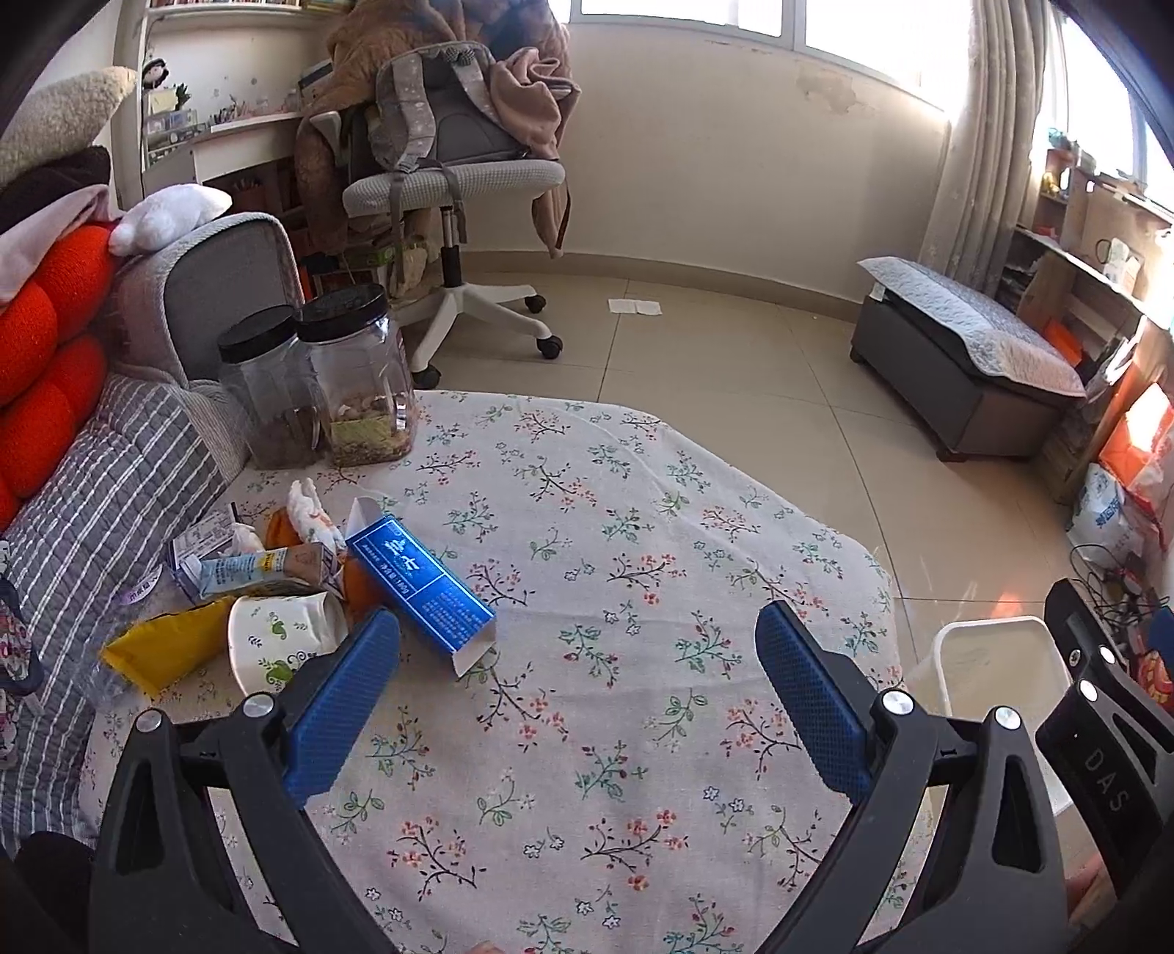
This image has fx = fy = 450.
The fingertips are seventeen centimetres off the table.
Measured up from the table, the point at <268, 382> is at eleven centimetres.
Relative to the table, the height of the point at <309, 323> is sixteen centimetres.
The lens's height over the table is twenty-eight centimetres.
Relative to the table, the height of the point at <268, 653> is five centimetres.
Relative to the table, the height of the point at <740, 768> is zero centimetres.
